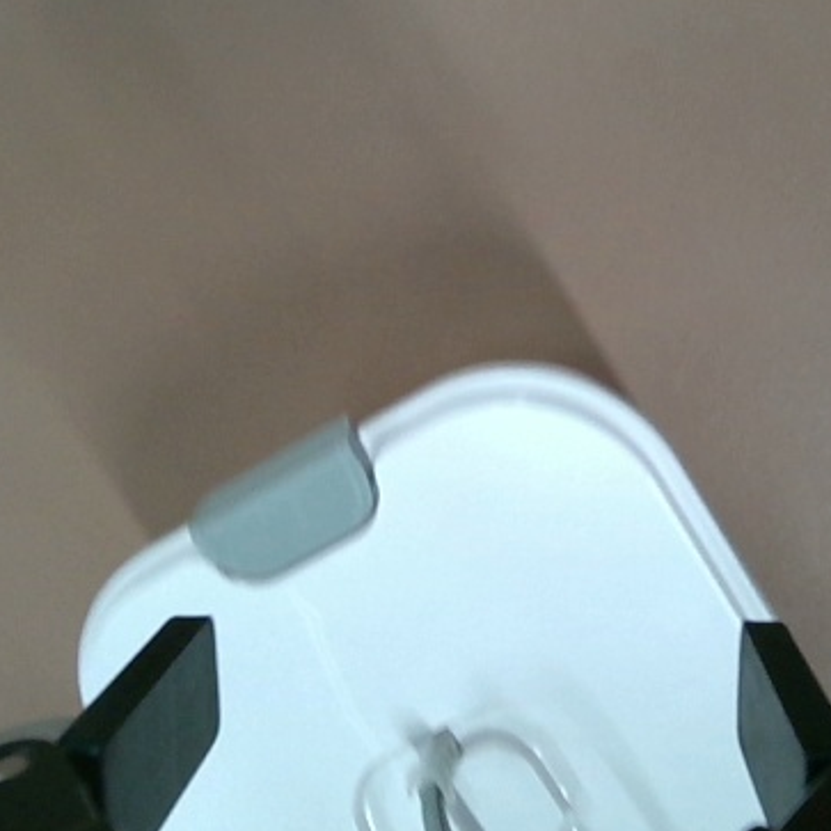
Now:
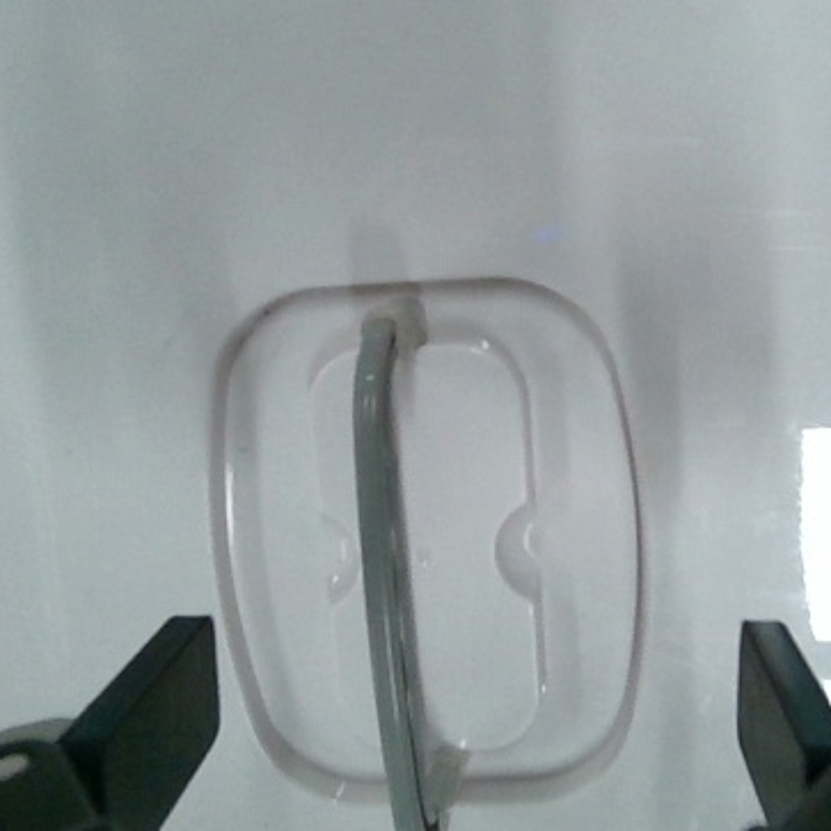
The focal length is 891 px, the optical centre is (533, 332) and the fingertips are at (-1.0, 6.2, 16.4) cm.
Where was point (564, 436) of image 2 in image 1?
[566, 768]
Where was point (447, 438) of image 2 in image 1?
[502, 800]
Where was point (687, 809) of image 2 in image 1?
out of view
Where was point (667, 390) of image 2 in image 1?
[609, 720]
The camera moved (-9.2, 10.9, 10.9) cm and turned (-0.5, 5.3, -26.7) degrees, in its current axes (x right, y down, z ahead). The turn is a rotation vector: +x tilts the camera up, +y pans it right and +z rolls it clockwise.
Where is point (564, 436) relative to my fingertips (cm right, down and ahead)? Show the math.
In image 1: (566, 768)
Lens distortion: small
With the camera's turn undone = (566, 768) rotated by (0.5, -5.3, 26.7) degrees = (287, 713)
Disparity in x = 287 - 564 = -277 px
Pixels from centre = 287 - 533 = -246 px
Depth = (focal length · move right - pixels from centre · move ahead) / disparity = (891 · (-9.2) - (-246) · 10.9) / (-277) = (-8197.2 - (-2681.4)) / (-277) = -5515.8 / (-277) = 19.9 cm
Right of the camera = (x - centre x) · depth / focal length = (564 - 533) · 19.9 / 891 = 0.7 cm
Down from the camera = (y - centre y) · depth / focal length = (436 - 332) · 19.9 / 891 = 2.3 cm
Offset = (right, down, depth) - fingertips = (0.7, 2.3, 19.9) - (-1.0, 6.2, 16.4) = (1.7, -3.9, 3.5) cm
Between the fingers? no
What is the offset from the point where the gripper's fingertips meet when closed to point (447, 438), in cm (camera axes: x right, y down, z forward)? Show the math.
In image 1: (502, 800)
Lens distortion: small
With the camera's turn undone = (502, 800) rotated by (0.5, -5.3, 26.7) degrees = (213, 715)
Disparity in y = 715 - 438 = 277 px
Pixels from centre = 715 - 332 = 383 px
Depth = (focal length · move down - pixels from centre · move ahead) / disparity = (891 · 10.9 - 383 · 10.9) / 277 = (9711.9 - 4174.7) / 277 = 5537.2 / 277 = 20.0 cm
Right of the camera = (x - centre x) · depth / focal length = (447 - 533) · 20.0 / 891 = -1.9 cm
Down from the camera = (y - centre y) · depth / focal length = (438 - 332) · 20.0 / 891 = 2.4 cm
Offset = (right, down, depth) - fingertips = (-1.9, 2.4, 20.0) - (-1.0, 6.2, 16.4) = (-0.9, -3.8, 3.6) cm
Between the fingers? no
